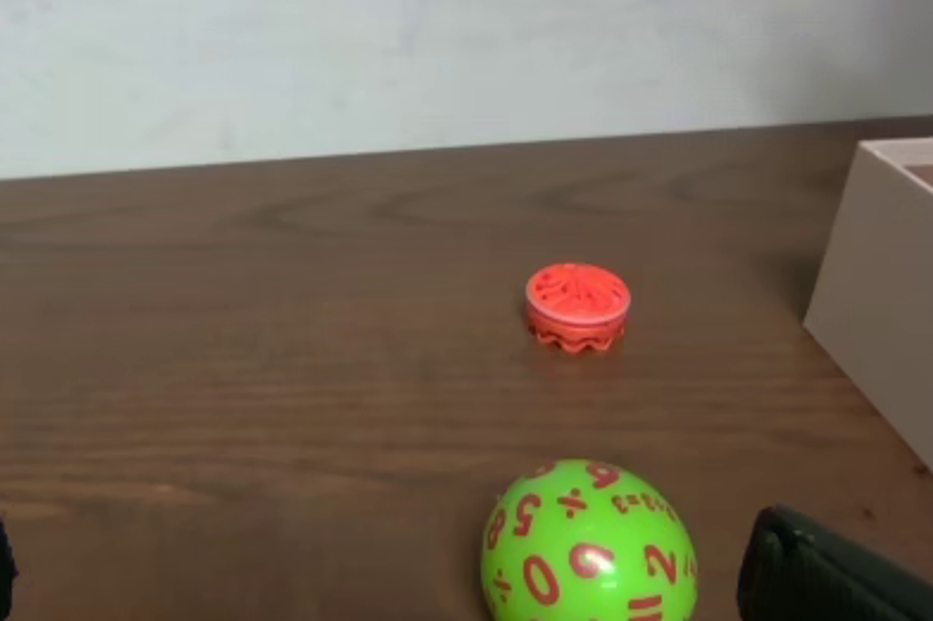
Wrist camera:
Prompt: When listing objects in order starting from the image's right edge, does the green ball come after or before the gripper?
Response: before

Prompt: If a depth map placed the green ball at the distance where the orange disc really is, would the mapped distance for the green ball be too low or too high?
Response: too high

Prompt: If the image is read out row by row starting from the top, is the orange disc reached before the green ball?
Response: yes

Prompt: Scanning the gripper right-to-left across the camera view, does it line up with the green ball before or after crossing where it is now?
Response: before

